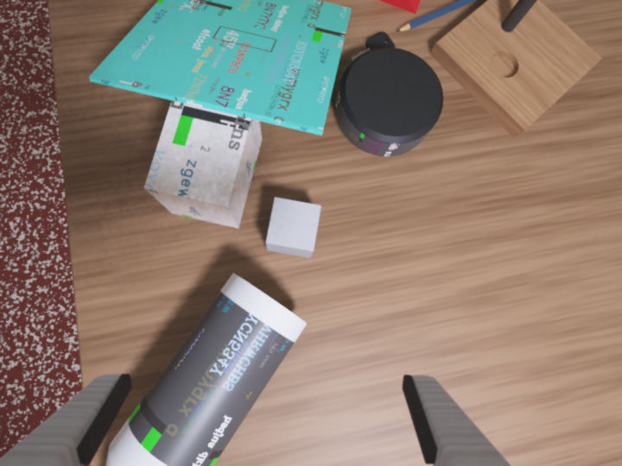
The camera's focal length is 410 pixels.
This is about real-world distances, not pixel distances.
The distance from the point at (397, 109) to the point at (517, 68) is 12.9 centimeters.
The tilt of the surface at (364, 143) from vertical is 0°.
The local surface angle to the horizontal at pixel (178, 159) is 0°.
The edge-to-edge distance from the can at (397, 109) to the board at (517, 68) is 3.2 centimeters.
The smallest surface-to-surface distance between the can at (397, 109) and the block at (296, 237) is 6.9 centimeters.
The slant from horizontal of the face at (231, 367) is 11°.
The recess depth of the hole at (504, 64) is 0.7 centimeters.
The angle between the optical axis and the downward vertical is 12°.
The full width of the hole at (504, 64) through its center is 2.6 centimeters.
